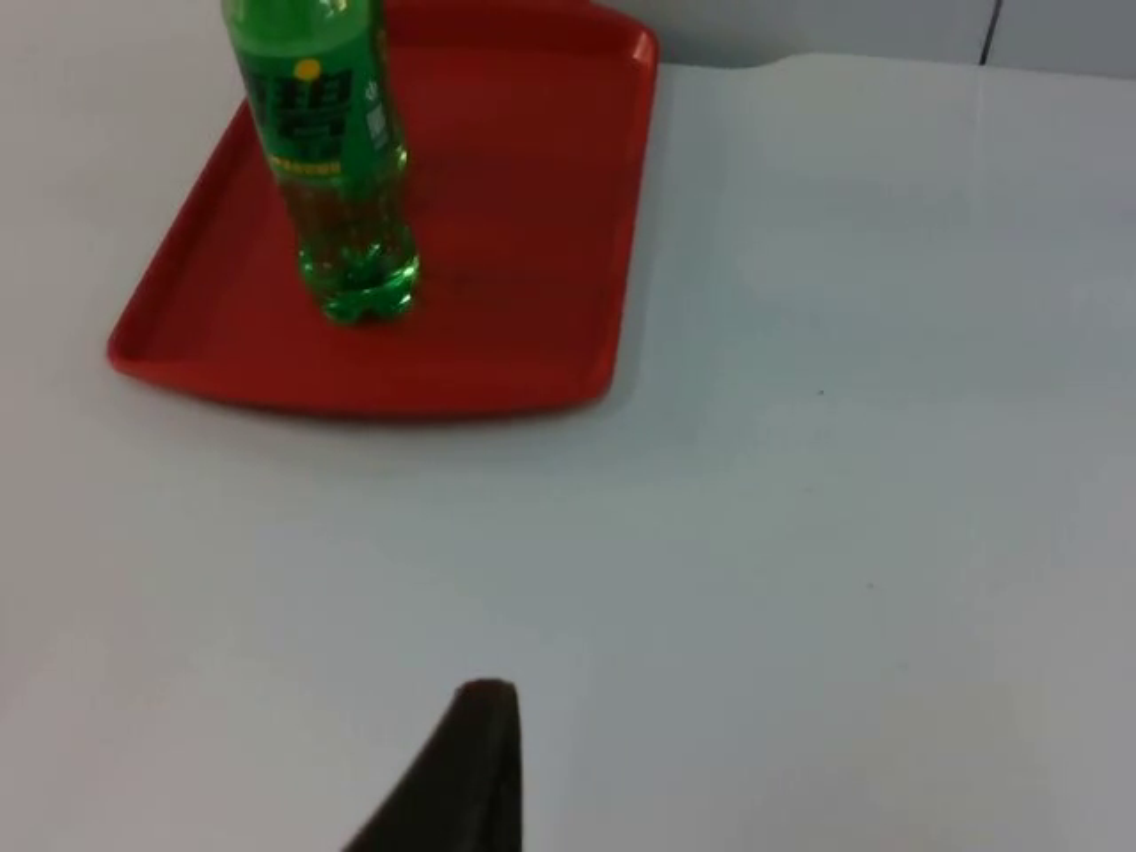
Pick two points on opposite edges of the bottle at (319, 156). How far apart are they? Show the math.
Physical span ≈ 6.4 cm
Endpoints: (269, 164), (404, 143)
Span in pixels = sqrt((404 - 269)^2 + (164 - 143)^2) = 137 px
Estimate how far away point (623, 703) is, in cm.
42.3
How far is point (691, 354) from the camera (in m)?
0.546
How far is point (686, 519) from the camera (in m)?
0.479
